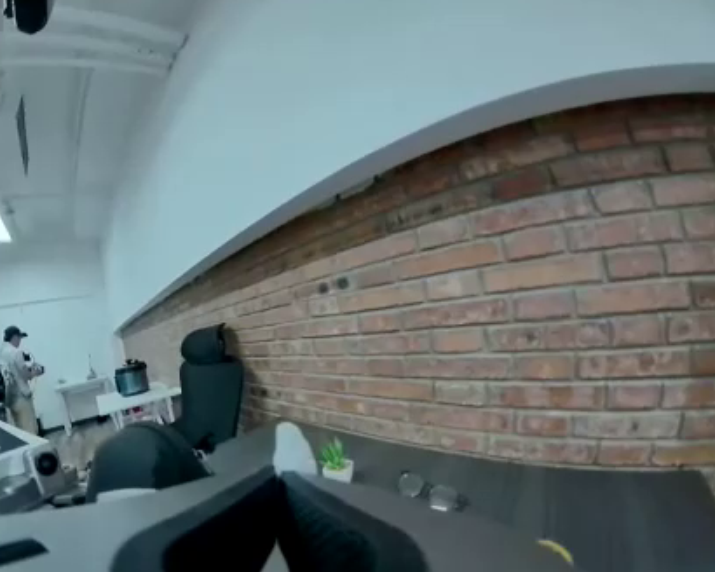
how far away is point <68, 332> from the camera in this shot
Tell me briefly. Around 239 cm.
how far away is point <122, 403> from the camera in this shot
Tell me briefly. Around 115 cm.
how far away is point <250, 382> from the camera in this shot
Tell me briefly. Around 98 cm.
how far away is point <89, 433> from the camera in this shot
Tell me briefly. Around 192 cm.
